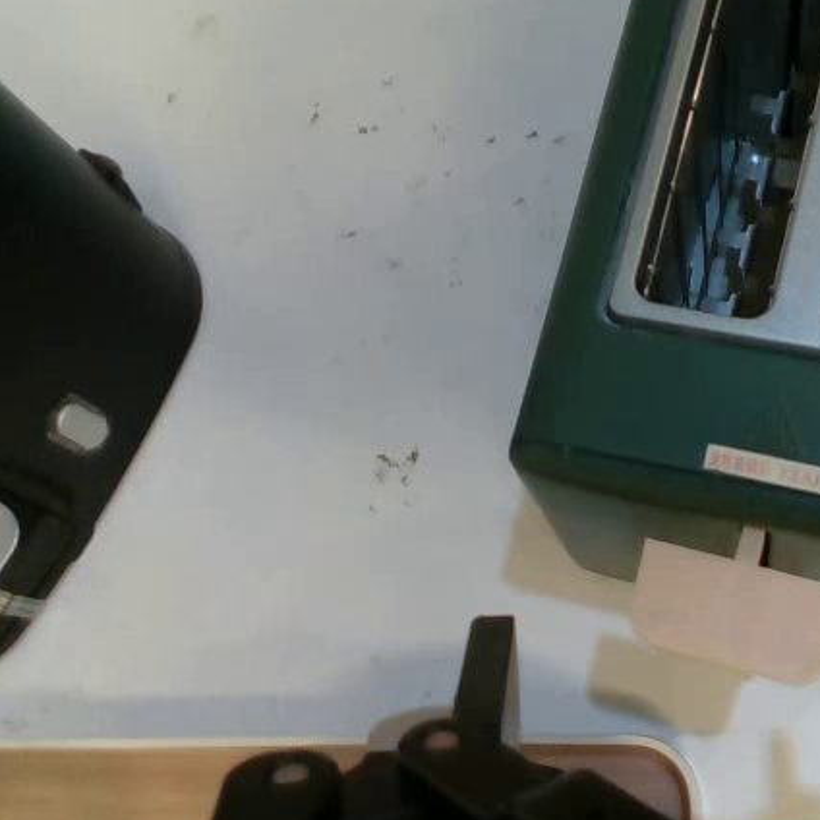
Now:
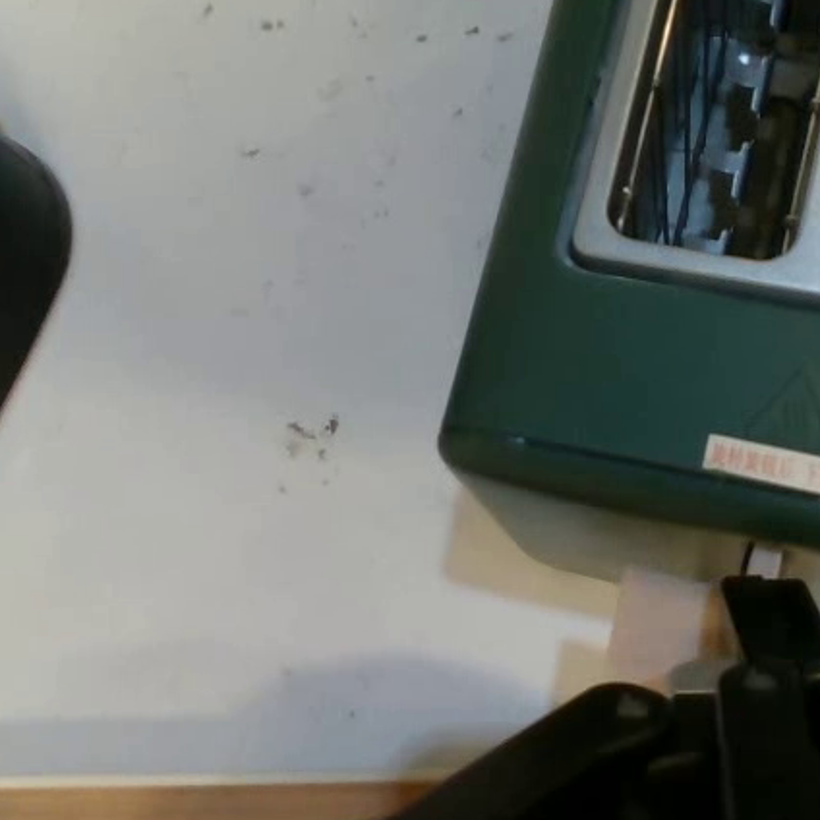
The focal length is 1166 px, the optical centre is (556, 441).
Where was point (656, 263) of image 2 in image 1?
[671, 321]
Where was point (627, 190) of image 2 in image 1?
[651, 266]
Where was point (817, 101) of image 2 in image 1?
[793, 201]
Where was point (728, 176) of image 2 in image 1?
[737, 252]
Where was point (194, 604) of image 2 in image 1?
[298, 603]
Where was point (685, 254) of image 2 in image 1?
[693, 314]
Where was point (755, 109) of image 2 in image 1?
[759, 198]
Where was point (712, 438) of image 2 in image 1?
[710, 446]
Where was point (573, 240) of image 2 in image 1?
[609, 303]
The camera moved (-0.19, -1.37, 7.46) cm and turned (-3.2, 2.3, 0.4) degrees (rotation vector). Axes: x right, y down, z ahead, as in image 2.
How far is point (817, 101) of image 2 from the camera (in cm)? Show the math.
In image 1: (793, 201)
Lens distortion: small
Corrected for the turn = (793, 201) rotated by (3.2, -2.3, -0.4) degrees = (745, 133)
Disparity in x = 745 - 817 = -72 px
Pixels from centre = 745 - 556 = 189 px
Depth = (focal length · move right - pixels from centre · move ahead) / disparity = (1166 · (-0.19) - 189 · 7.46) / (-72) = (-221.54 - 1409.94) / (-72) = -1631.48 / (-72) = 22.7 cm
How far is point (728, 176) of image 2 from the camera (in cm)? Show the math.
In image 1: (737, 252)
Lens distortion: small
Corrected for the turn = (737, 252) rotated by (3.2, -2.3, -0.4) degrees = (689, 185)
Disparity in x = 689 - 728 = -39 px
Pixels from centre = 689 - 556 = 133 px
Depth = (focal length · move right - pixels from centre · move ahead) / disparity = (1166 · (-0.19) - 133 · 7.46) / (-39) = (-221.54 - 992.18) / (-39) = -1213.72 / (-39) = 31.1 cm
